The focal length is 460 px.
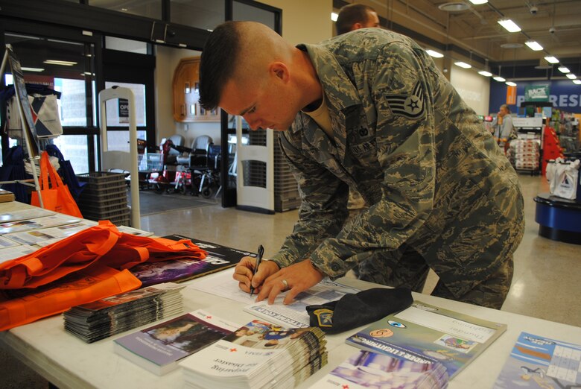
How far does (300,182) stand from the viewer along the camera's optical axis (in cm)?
145

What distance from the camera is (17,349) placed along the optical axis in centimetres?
101

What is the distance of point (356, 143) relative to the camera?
121cm

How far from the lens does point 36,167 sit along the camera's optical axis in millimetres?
3389

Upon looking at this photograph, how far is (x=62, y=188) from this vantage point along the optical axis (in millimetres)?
3148

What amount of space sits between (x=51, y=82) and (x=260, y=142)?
118 inches

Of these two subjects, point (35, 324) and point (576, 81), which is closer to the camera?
point (35, 324)

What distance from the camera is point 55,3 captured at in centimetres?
429

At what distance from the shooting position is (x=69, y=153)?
15.4 ft

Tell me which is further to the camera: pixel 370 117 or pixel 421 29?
pixel 421 29

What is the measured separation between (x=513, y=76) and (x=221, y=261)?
22.3m

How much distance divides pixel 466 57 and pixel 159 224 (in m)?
15.3

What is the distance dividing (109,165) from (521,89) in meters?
22.1

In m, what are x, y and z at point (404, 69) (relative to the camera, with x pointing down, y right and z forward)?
(-0.28, 0.26, 1.03)

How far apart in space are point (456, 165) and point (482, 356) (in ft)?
1.73

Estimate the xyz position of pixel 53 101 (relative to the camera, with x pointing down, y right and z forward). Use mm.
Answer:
(-716, -1832, 3525)

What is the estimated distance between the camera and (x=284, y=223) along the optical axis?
582 centimetres

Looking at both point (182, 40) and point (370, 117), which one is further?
point (182, 40)

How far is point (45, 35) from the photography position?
429 cm

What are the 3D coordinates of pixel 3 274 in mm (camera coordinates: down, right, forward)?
(191, -684, 1087)

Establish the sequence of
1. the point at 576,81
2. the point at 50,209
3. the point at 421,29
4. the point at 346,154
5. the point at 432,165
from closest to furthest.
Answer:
the point at 432,165 < the point at 346,154 < the point at 50,209 < the point at 421,29 < the point at 576,81

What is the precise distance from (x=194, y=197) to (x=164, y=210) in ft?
5.14

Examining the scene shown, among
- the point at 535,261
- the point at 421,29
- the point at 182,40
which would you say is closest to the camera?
the point at 535,261
